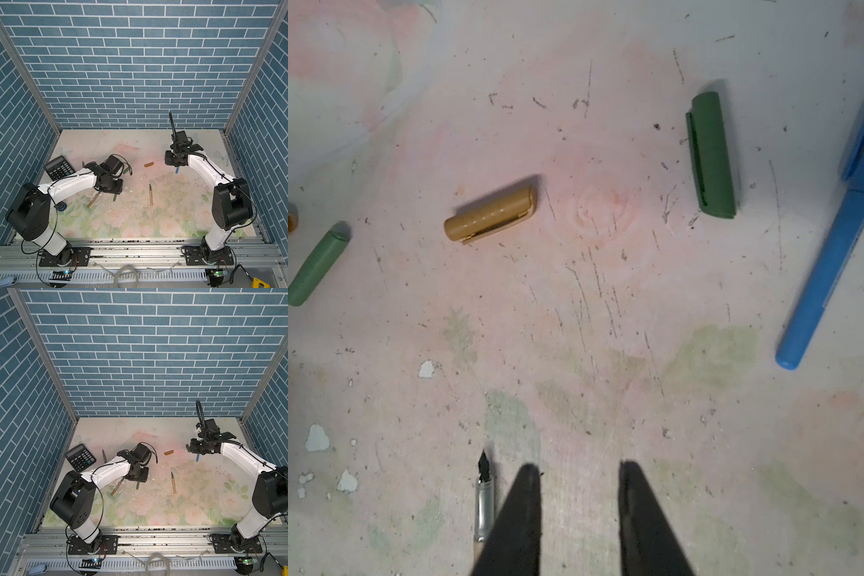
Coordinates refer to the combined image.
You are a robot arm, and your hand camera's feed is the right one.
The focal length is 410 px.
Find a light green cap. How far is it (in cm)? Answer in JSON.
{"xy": [315, 261], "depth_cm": 27.1}
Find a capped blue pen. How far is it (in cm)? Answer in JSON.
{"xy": [856, 209], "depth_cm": 18.1}
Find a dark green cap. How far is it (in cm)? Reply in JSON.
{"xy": [711, 154], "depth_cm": 19.8}
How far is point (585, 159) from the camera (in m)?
0.23
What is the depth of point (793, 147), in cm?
19.8
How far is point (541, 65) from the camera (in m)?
0.24
